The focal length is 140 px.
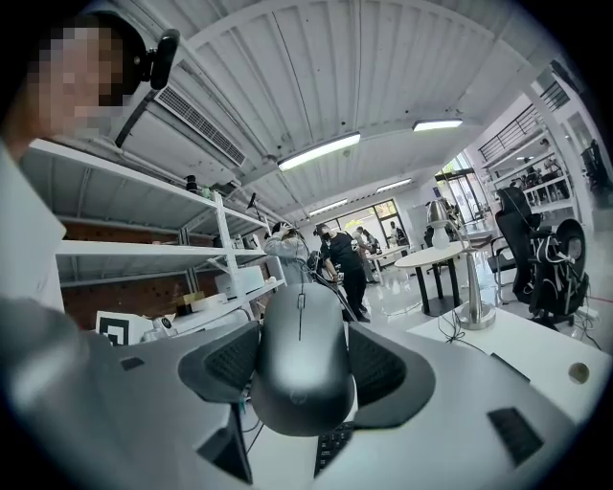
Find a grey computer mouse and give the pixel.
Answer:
(300, 353)

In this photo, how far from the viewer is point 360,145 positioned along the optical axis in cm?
227.9

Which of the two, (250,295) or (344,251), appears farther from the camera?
(344,251)

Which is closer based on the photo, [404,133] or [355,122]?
[355,122]

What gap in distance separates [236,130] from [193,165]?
0.659 metres

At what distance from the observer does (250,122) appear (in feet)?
4.478

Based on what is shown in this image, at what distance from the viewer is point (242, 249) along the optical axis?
1.333m

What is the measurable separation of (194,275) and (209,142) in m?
1.418

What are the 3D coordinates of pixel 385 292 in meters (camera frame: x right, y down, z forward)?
(1.785, 0.898, 2.886)

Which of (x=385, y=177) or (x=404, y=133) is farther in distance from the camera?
(x=385, y=177)

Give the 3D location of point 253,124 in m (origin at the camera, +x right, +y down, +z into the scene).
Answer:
(-0.624, -1.563, 1.404)

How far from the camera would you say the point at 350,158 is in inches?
102.49

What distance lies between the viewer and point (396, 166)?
322.3cm

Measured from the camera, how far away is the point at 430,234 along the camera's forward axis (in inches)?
91.15

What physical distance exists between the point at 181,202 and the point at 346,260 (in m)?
1.917

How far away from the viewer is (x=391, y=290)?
9.357 ft

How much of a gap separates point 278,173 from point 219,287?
7.296 ft

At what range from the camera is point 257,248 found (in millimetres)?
1689
